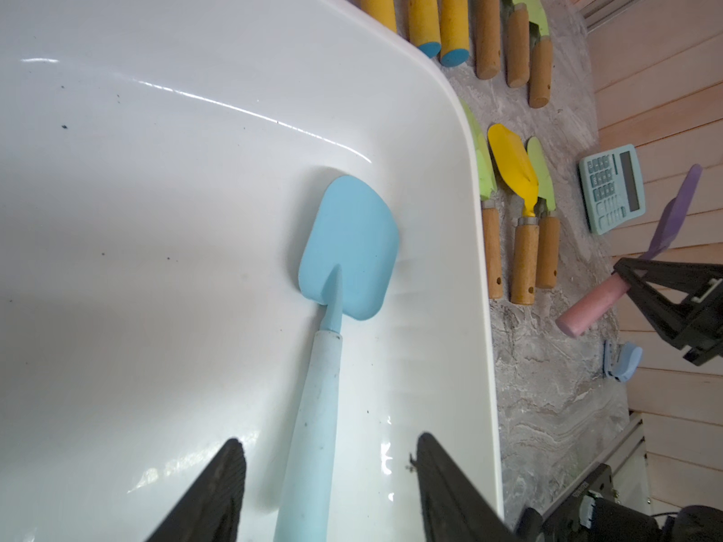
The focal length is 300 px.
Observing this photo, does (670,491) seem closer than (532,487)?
No

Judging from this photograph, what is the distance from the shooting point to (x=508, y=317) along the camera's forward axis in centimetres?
34.6

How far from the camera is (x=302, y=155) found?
191 millimetres

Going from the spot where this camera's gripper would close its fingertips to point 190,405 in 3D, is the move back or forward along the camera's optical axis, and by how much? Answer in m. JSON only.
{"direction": "forward", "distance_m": 0.045}

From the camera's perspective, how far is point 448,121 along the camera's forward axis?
0.186m

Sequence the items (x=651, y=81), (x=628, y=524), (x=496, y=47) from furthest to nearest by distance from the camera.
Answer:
1. (x=651, y=81)
2. (x=628, y=524)
3. (x=496, y=47)

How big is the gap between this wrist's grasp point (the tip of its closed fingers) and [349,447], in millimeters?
114

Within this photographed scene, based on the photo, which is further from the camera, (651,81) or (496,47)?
(651,81)

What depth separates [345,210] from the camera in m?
0.192

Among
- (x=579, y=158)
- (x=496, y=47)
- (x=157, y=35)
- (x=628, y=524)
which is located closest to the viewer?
(x=157, y=35)

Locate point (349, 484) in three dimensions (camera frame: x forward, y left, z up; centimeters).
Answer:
(19.1, 0.8, -12.8)

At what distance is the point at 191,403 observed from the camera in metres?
0.139

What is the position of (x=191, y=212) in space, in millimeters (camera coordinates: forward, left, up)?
(146, 86, 28)

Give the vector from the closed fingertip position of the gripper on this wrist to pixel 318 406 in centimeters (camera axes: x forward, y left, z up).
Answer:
(6.5, 1.4, -1.5)

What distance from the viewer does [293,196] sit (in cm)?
18.4

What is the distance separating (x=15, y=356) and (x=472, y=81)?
0.410 meters

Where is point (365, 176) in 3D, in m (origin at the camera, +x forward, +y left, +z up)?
(0.222, -0.002, 0.064)

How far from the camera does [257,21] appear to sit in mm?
128

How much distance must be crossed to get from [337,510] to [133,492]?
0.116 metres

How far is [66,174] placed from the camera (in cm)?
11.6

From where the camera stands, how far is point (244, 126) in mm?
168

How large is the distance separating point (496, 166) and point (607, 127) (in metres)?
0.441

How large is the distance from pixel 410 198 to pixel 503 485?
28.6cm

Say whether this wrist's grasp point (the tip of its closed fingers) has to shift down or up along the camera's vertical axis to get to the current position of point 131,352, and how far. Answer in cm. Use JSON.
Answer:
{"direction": "up", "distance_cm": 1.8}

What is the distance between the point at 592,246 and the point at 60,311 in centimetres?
64.8

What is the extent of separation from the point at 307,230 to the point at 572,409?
0.440m
